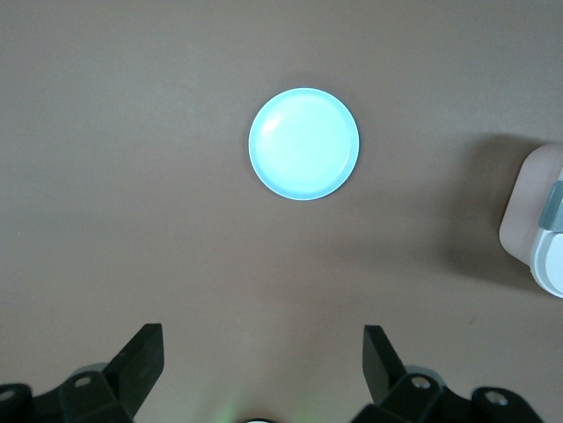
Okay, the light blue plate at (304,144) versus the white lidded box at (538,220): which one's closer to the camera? white lidded box
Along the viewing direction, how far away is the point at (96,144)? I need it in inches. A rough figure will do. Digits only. 24
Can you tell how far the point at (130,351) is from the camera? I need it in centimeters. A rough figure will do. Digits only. 12
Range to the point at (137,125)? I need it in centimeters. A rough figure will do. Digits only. 60
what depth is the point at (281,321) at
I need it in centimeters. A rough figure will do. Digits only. 66
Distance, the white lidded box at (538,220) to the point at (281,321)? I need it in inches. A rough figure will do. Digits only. 18
